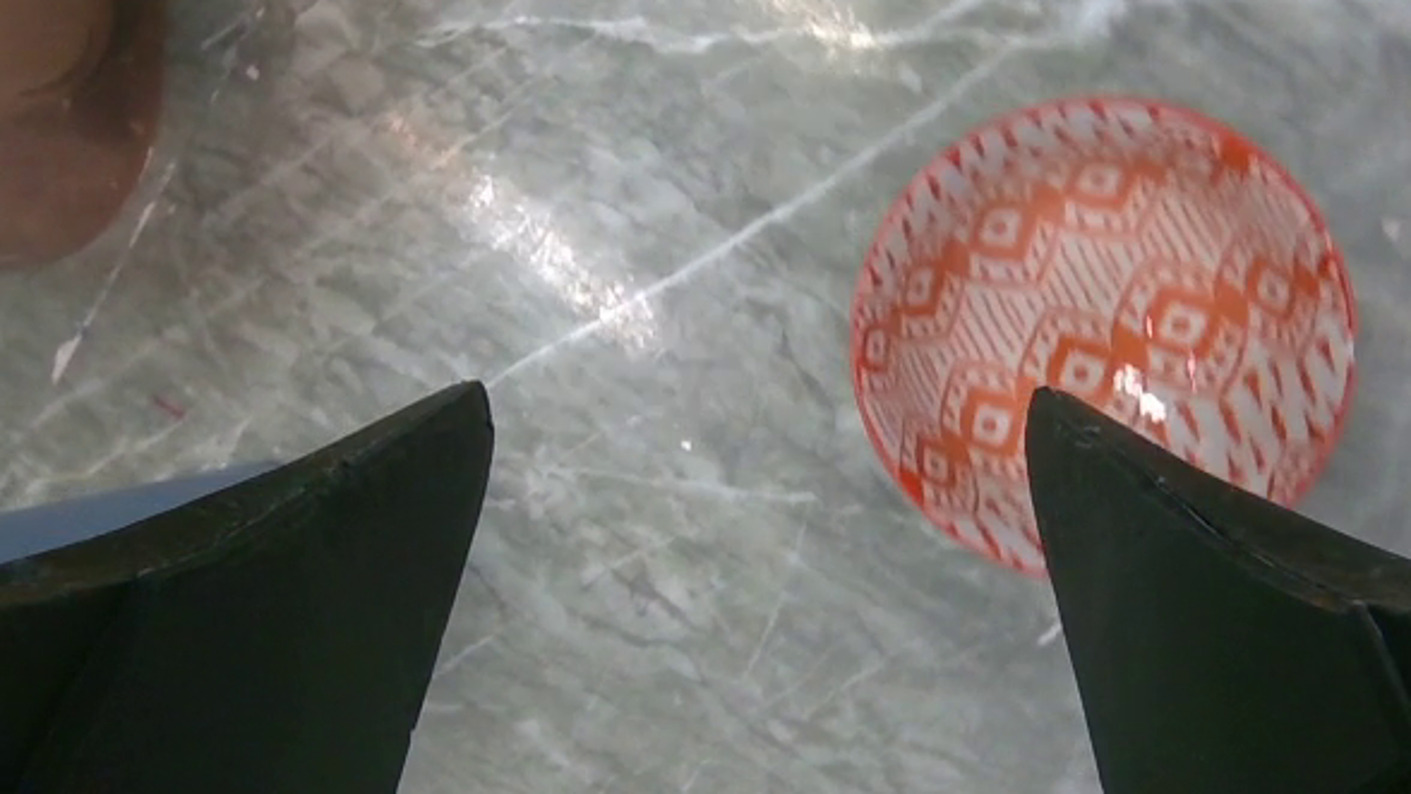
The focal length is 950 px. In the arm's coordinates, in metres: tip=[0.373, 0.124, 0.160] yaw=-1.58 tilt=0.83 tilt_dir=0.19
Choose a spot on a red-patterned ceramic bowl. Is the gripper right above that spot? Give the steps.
Red-patterned ceramic bowl: pixel (1107, 250)
Spot straight below the gripper: (845, 344)
Error right in the picture: about 0.067 m
Error up in the picture: about 0.023 m
Picture right, in the arm's axes = (cos(yaw), sin(yaw)) = (cos(-1.58), sin(-1.58)) = (-0.009, -1.000)
Picture up, in the arm's axes = (-sin(yaw), cos(yaw)) = (1.000, -0.009)
Move = error right * picture right + error up * picture up = 0.067 * (-0.009, -1.000) + 0.023 * (1.000, -0.009) = (0.022, -0.067) m
Target = tip + move = (0.373, 0.124) + (0.022, -0.067) = (0.395, 0.057) m
Distance to move = sqrt(0.022^2 + (-0.067)^2) = 0.071 m
Lined up (within 0.02 m)? 0.071 >= 0.02, so no
